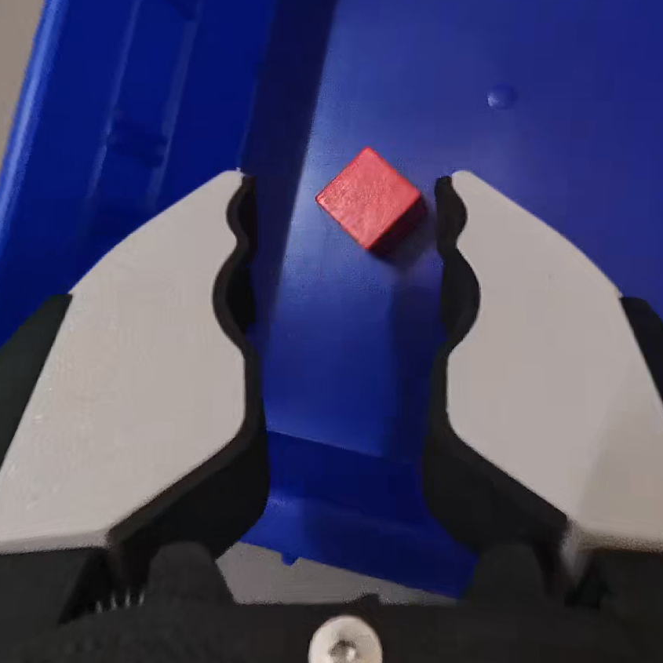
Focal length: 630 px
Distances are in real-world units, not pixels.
Question: distance the spot at <258, 307> and the spot at <206, 56>
No need to be exact.
Answer: About 4 inches.

Question: For this image, determine the depth of the red block at <367, 202>. No need to be exact.
Answer: About 8 inches.

Question: Is distance camera to the spot at <258, 307> smaller than 20 inches? (Y/N)
Answer: Y.

Question: Distance from camera to the spot at <214, 9> minus distance to the spot at <45, 78>: what is it? No need to be exact.
Answer: About 2 inches.

Question: What distance separates the spot at <206, 56> from the camera? No need to be exact.
Answer: About 7 inches.

Question: How much distance separates the camera from the spot at <188, 326>? No need to be exact.
Answer: About 4 inches.

